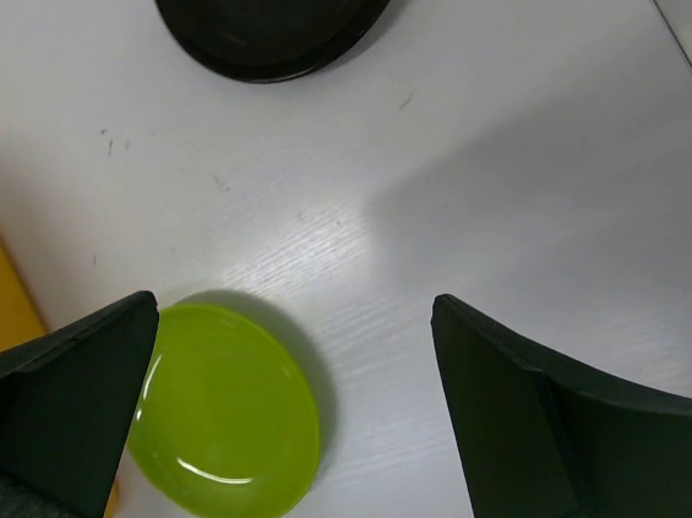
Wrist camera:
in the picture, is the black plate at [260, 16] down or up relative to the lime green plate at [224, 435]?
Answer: up
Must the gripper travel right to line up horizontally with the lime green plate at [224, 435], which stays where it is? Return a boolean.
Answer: false
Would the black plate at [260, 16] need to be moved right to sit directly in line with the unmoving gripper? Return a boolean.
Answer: true
